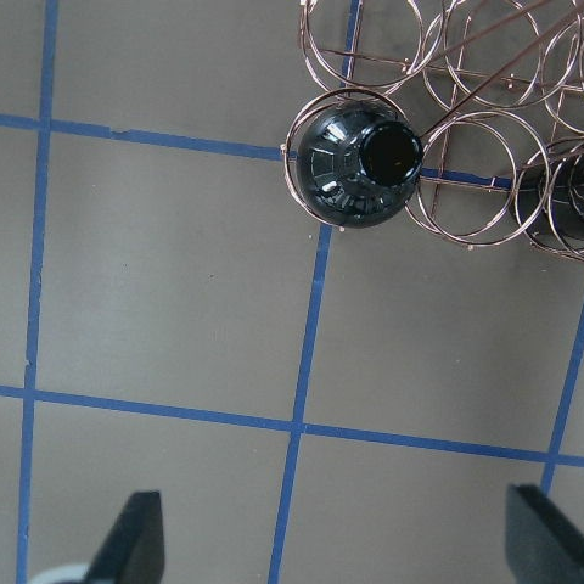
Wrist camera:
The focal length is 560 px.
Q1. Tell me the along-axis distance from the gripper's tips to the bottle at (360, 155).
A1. 7.3 centimeters

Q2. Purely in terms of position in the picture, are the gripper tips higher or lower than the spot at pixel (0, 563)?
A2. higher

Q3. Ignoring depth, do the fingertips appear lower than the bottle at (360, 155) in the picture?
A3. yes

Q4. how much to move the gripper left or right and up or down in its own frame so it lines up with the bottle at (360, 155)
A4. 1.6 centimeters to the right; 10.7 centimeters up

